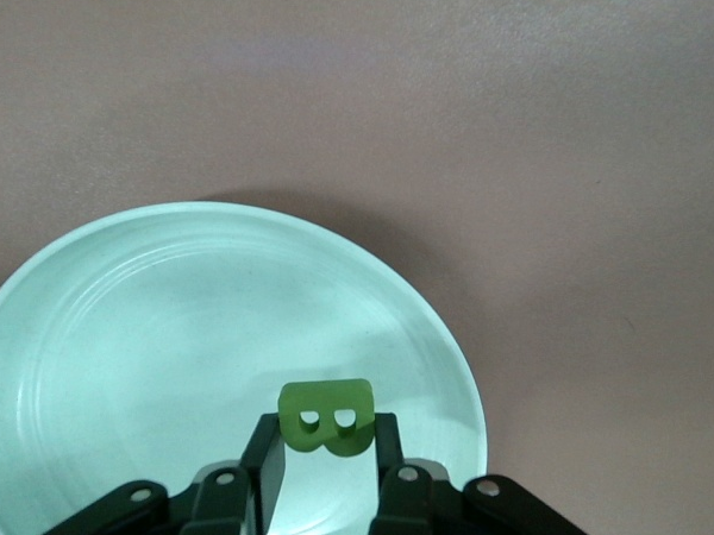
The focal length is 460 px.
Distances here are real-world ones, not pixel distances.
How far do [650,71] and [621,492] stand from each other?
0.580 ft

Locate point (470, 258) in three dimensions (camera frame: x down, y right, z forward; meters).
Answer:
(-0.003, 0.044, 0.179)

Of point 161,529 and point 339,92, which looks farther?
point 339,92

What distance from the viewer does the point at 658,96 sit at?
6.38 inches

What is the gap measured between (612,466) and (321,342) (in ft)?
0.463

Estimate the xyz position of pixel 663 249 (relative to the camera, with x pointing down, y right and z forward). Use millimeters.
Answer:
(-7, 118, 176)

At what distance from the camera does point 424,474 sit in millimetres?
115

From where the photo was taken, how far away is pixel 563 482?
8.04 inches

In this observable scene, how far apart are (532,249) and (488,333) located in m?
0.038

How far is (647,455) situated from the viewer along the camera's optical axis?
199mm

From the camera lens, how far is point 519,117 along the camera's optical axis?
0.542ft

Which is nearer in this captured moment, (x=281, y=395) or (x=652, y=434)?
(x=281, y=395)

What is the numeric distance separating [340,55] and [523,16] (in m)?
0.064

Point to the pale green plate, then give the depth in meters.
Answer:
(155, 340), 0.185 meters

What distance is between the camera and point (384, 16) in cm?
15.8

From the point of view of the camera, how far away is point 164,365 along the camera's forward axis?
0.188 metres

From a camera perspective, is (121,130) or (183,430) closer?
(121,130)

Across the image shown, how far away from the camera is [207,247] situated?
17.1 cm
